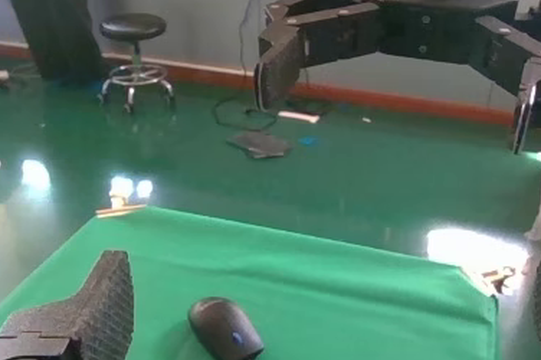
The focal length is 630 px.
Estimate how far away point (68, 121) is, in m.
2.96
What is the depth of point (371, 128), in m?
3.04
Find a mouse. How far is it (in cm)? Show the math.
Location: (225, 329)
Edge pixels: (204, 348), (245, 314)
Apparent span = √((245 - 204)² + (348 - 314)²) = 53 px
Actual span ≈ 5.9 cm
Depth = focal length × actual span / apparent span = 630 × 5.9 / 53 = 70.1 cm
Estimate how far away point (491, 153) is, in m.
2.88
